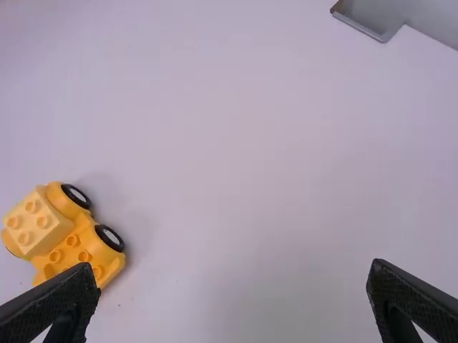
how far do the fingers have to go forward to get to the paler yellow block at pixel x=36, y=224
approx. 0.089m
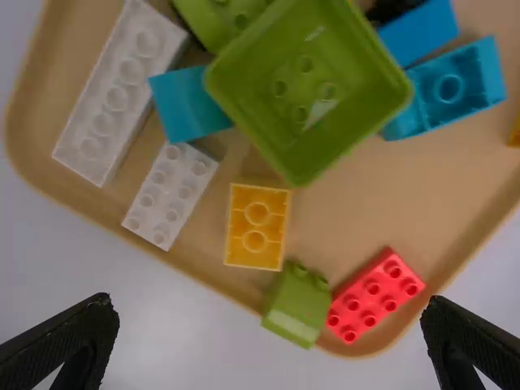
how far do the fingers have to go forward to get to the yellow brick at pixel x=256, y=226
approx. 0.081m
